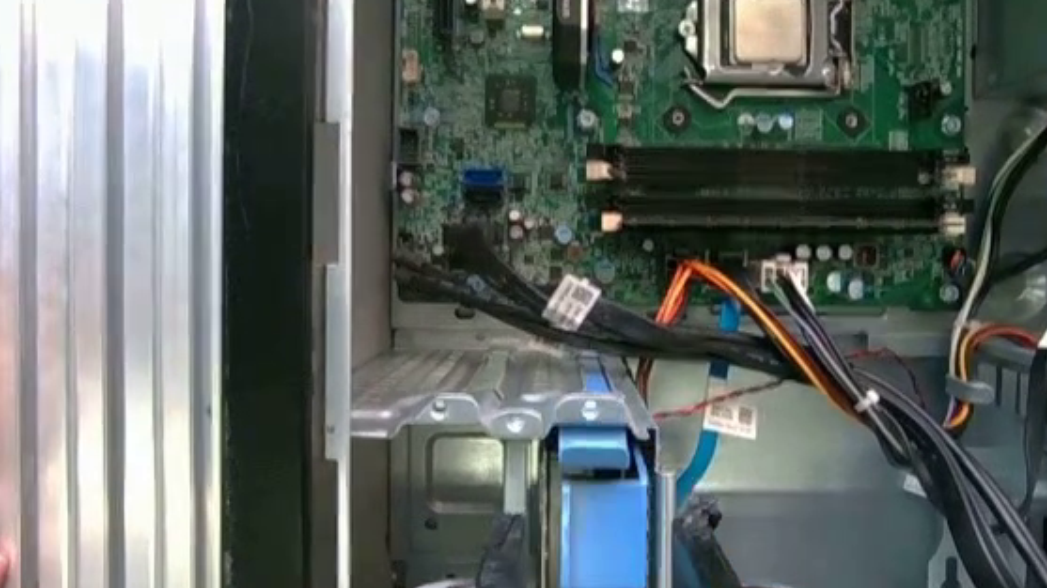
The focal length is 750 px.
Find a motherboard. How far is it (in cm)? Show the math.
Pixel: (683, 8)
Edge pixels: (401, 51), (968, 51)
Size in the image = 968 - 401 = 567 px
True size ~ 24.4 cm
Depth = focal length * true size / size in the image = 750 * 24.4 / 567 = 32.3 cm
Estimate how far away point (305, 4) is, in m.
0.162
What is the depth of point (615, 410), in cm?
17.8
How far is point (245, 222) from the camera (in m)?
0.161
